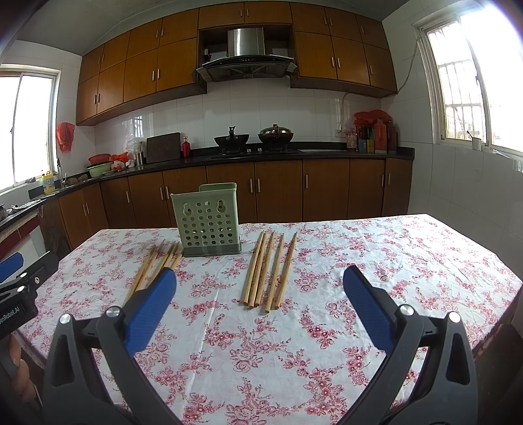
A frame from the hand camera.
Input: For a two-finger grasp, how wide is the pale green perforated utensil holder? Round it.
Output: 0.13 m
